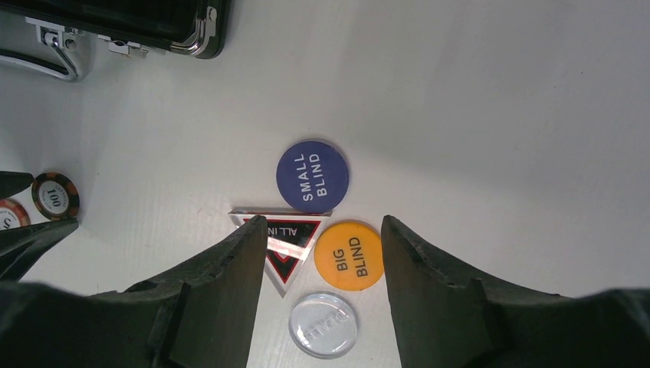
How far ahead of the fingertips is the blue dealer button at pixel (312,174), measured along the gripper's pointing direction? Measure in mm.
58 millimetres.
